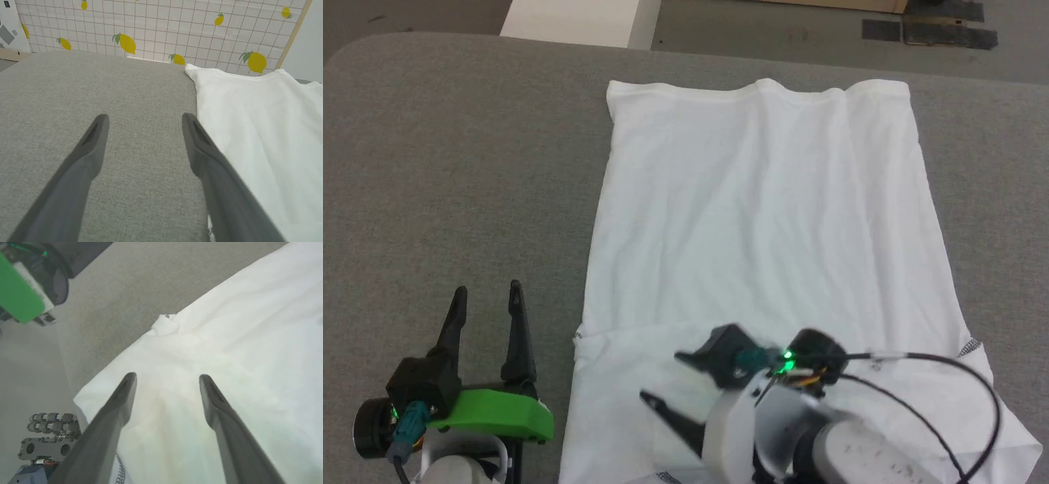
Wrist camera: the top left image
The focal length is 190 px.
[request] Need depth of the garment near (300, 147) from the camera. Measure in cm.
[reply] 25.2
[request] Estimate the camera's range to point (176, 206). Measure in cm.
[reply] 18.3
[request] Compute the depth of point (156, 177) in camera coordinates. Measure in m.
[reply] 0.200
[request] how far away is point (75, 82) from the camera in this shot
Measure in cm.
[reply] 32.2
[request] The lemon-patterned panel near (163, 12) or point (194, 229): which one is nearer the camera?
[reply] point (194, 229)
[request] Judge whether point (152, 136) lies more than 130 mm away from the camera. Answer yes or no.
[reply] Yes
